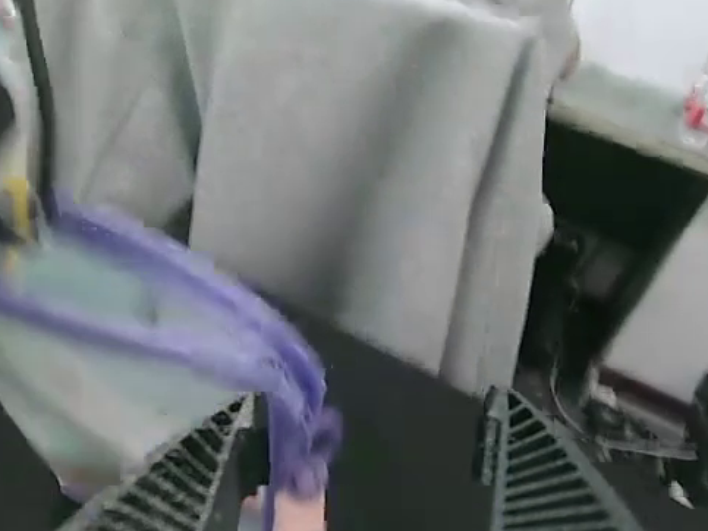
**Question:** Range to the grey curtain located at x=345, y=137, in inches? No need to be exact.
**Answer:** About 27 in

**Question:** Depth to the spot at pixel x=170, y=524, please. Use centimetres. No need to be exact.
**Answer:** About 9 cm

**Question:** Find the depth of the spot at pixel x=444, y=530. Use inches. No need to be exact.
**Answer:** About 15 in

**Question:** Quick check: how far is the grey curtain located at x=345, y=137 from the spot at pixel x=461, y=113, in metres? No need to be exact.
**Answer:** About 0.12 m

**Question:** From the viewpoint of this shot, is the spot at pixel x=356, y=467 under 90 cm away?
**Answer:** Yep

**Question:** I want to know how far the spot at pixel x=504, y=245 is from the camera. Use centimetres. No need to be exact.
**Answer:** About 68 cm

